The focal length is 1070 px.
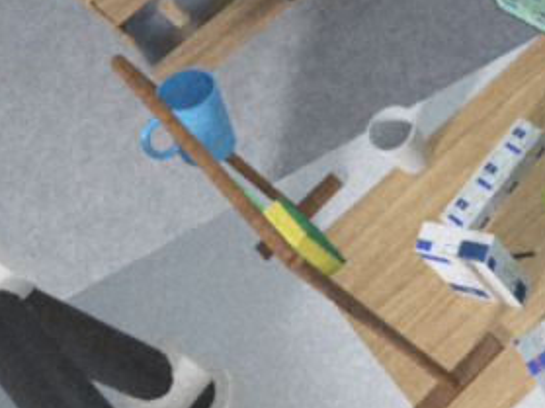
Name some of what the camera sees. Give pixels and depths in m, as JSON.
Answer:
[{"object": "sponge", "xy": [305, 237], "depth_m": 1.042}]

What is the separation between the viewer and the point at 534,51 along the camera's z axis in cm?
152.2

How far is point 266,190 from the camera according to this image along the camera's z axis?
1.507m

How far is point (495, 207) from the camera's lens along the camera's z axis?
1440 mm

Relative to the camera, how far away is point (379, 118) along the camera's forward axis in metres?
1.502

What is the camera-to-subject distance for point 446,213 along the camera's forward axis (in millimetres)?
1440

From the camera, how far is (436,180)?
1515mm

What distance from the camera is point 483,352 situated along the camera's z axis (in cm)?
136.3
